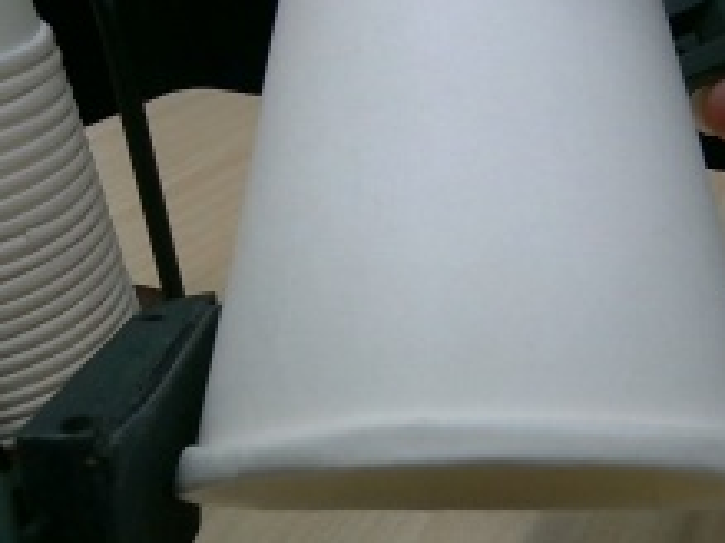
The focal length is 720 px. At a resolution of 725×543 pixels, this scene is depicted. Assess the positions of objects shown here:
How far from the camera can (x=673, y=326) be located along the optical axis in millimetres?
63

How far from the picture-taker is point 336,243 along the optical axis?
0.223 feet

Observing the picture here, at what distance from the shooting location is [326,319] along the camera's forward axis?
6.4 cm

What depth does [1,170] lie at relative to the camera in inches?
6.74

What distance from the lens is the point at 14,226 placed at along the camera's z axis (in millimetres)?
177

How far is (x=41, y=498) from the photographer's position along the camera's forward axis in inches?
2.56

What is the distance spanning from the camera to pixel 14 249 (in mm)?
179

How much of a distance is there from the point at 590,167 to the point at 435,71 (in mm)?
18

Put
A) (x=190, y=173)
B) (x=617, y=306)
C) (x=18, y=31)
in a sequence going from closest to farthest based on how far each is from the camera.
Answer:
(x=617, y=306) → (x=18, y=31) → (x=190, y=173)

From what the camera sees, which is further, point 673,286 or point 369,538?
point 369,538

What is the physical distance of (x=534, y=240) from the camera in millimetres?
63

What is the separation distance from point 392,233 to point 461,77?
0.060ft

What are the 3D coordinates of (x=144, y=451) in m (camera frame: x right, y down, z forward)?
(-0.021, 0.017, 0.069)

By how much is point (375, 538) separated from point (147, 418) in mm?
123

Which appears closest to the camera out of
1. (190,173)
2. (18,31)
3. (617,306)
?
(617,306)

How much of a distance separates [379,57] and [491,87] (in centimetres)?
1.3

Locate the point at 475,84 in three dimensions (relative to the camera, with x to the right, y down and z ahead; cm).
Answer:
(1.1, -1.8, 7.1)

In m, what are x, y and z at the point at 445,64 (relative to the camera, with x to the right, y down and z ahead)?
(0.008, -0.021, 0.072)

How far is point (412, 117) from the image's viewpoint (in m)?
0.070

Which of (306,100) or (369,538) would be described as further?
(369,538)

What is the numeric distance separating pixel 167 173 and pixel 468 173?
1.114ft

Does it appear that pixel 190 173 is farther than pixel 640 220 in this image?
Yes
